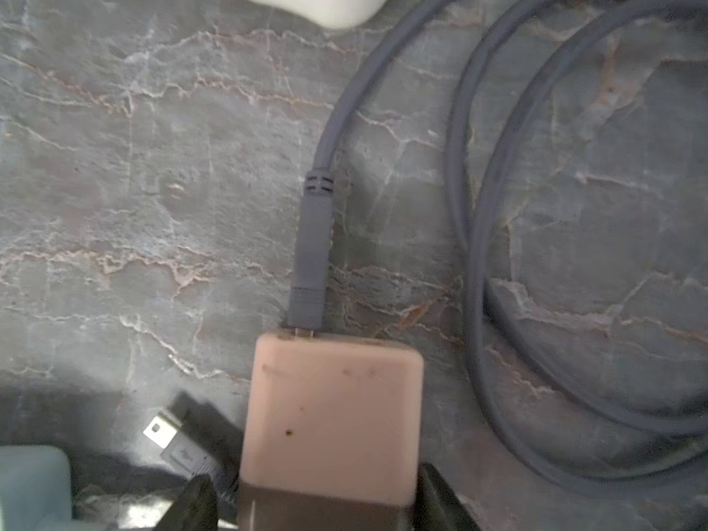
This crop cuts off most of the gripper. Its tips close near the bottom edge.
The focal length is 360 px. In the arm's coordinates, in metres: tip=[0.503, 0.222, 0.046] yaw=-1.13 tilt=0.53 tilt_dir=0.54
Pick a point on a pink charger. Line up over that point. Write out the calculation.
Pink charger: pixel (332, 433)
Where the gripper would land: (310, 504)
Gap right in the image ≈ 0.006 m
Gap up in the image ≈ 0.019 m
Image right, in the arm's axes = (cos(yaw), sin(yaw)) = (cos(-1.13), sin(-1.13)) = (0.427, -0.904)
Image up, in the arm's axes = (-sin(yaw), cos(yaw)) = (0.904, 0.427)
Move = gap right × image right + gap up × image up = 0.006 × (0.427, -0.904) + 0.019 × (0.904, 0.427) = (0.020, 0.003) m
New position = tip + move = (0.503, 0.222) + (0.020, 0.003) = (0.523, 0.225) m
Distance to move = √(0.020² + 0.003²) = 0.02022 m
Already lined up (within 0.02 m)? 0.02022 ≥ 0.02, so no
